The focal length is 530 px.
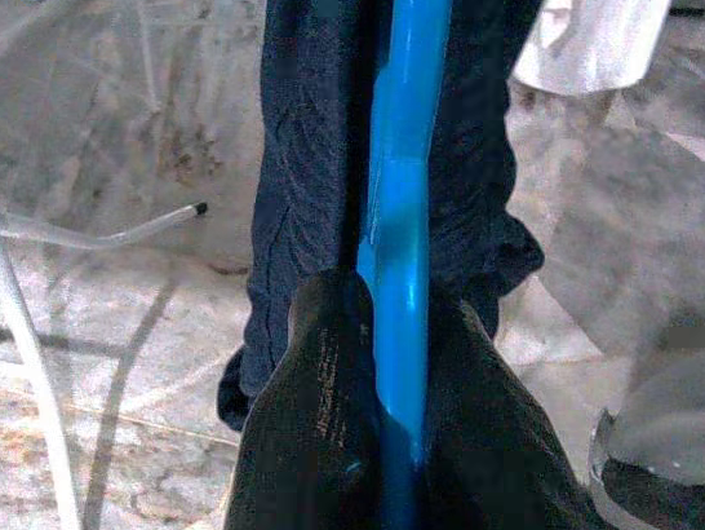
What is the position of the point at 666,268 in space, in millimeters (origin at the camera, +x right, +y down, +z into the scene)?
(547, 6, 916)

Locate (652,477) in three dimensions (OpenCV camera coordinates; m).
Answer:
(0.222, 0.157, 0.389)

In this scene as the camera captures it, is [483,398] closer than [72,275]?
Yes

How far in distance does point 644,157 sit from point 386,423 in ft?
3.862

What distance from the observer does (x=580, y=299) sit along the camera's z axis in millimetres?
889

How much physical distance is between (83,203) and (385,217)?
3.680ft

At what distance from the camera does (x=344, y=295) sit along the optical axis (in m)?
0.077

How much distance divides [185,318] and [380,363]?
0.885 m

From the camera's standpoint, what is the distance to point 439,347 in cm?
7.1

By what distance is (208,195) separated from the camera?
1042 mm

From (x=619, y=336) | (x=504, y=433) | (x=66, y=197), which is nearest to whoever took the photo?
(x=504, y=433)

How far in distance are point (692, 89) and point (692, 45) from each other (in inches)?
6.50

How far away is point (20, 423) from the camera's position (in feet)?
2.659

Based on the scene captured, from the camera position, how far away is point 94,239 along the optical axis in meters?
0.832

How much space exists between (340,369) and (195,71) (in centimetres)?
134.8

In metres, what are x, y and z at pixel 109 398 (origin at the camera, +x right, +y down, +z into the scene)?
(-0.390, 0.214, 0.825)

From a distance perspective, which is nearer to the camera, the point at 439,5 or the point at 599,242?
the point at 439,5

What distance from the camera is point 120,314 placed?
2.964ft

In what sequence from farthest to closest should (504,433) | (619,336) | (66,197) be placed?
1. (66,197)
2. (619,336)
3. (504,433)

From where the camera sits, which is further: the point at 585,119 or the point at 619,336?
the point at 585,119

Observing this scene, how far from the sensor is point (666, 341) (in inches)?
33.12

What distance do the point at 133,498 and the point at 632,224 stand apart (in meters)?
0.954

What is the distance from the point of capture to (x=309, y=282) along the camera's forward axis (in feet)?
0.279
